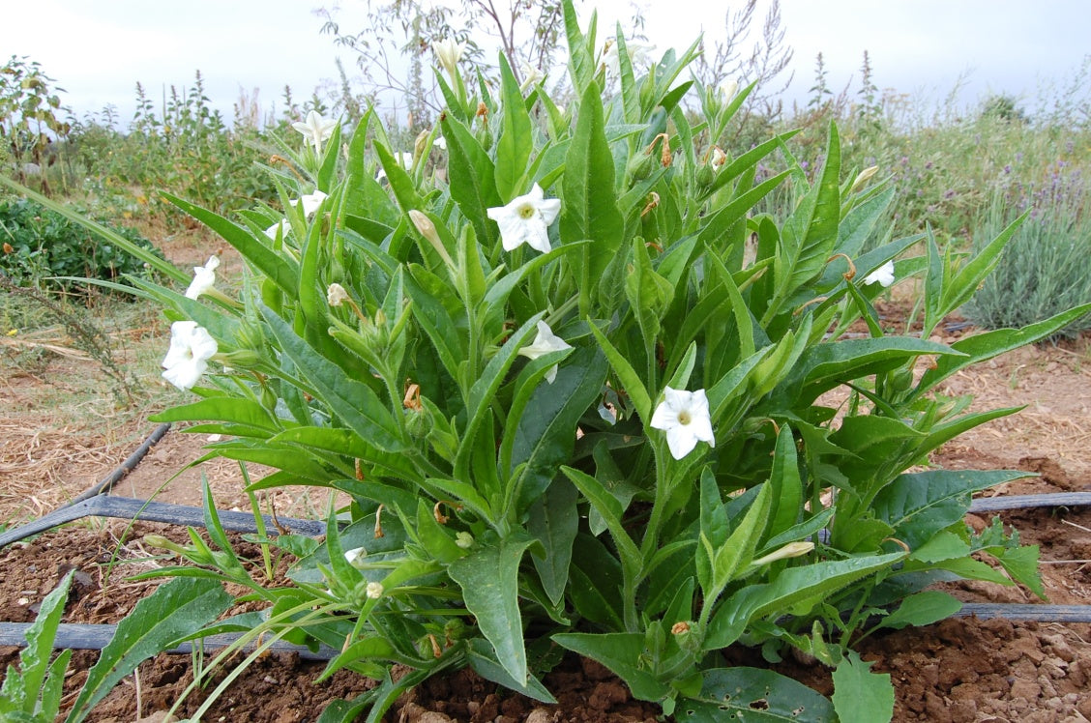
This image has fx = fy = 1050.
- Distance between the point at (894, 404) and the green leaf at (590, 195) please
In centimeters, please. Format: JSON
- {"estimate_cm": 30.6}
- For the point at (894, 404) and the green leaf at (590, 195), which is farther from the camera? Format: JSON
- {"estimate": "point at (894, 404)"}
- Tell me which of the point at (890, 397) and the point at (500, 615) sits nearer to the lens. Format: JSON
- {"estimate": "point at (500, 615)"}
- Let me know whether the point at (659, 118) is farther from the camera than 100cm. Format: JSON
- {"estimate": false}
